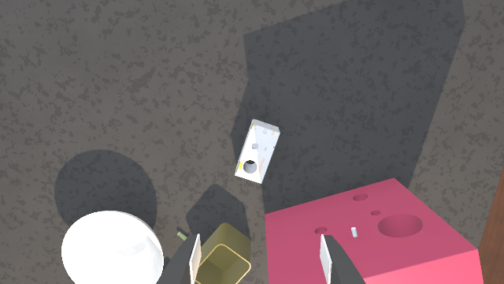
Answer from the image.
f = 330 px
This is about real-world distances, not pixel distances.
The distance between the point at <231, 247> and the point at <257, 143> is 14 cm.
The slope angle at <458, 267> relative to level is 0 degrees.
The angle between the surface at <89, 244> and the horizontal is 51 degrees.
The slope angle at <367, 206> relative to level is 90 degrees.
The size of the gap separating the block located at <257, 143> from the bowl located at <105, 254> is 12 cm.
